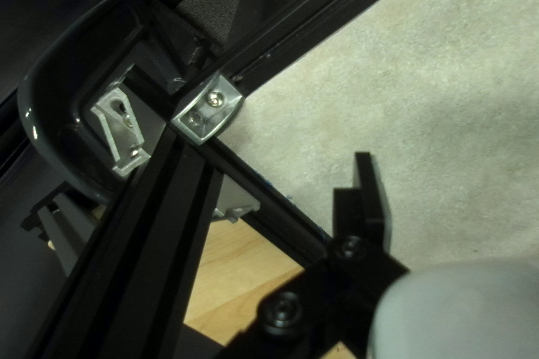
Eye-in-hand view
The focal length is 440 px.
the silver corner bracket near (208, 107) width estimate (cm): 2.3
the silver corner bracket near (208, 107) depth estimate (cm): 22.6
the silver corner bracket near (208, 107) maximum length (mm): 35
